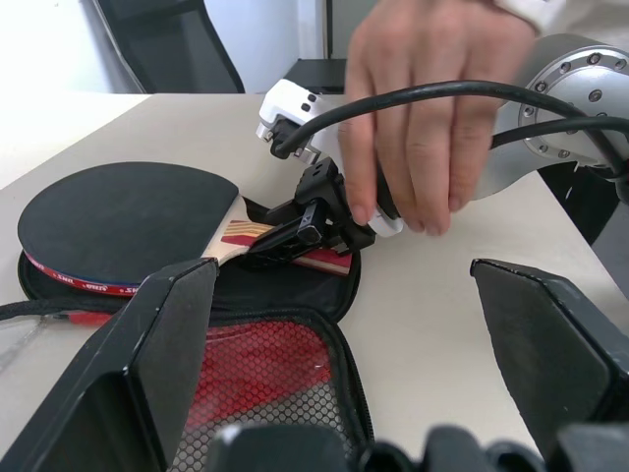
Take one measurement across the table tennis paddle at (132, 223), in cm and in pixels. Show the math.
True size ≈ 15.7 cm
Edges: (30, 260), (236, 187)
Size in pixels = √((236 − 30)² + (260 − 187)²) = 219 px
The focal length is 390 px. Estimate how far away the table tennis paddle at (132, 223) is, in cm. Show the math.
Depth = focal length × true size ÷ size in pixels = 390 × 15.7 ÷ 219 = 28.0 cm
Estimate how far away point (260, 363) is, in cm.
22.8
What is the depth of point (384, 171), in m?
0.199
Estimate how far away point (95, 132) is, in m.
0.584
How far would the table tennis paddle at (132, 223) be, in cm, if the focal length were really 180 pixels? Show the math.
Depth = focal length × true size ÷ size in pixels = 180 × 15.7 ÷ 219 = 12.9 cm
